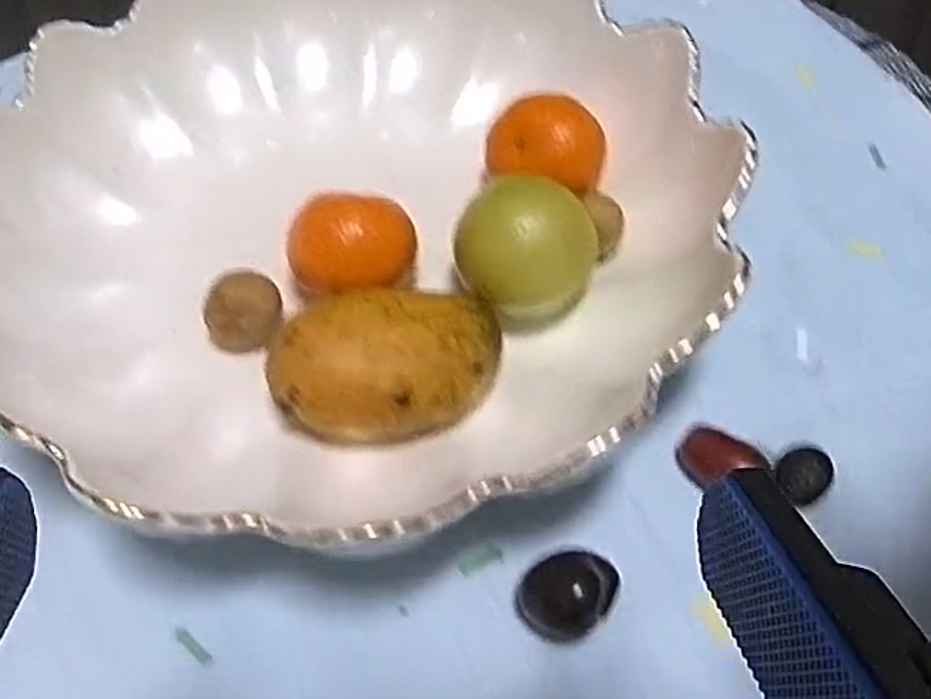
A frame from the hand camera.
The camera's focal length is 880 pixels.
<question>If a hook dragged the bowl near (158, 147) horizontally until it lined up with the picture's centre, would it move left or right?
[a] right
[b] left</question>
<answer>[a]</answer>
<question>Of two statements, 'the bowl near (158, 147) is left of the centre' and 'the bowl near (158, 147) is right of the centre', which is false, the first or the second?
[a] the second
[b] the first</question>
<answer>[a]</answer>
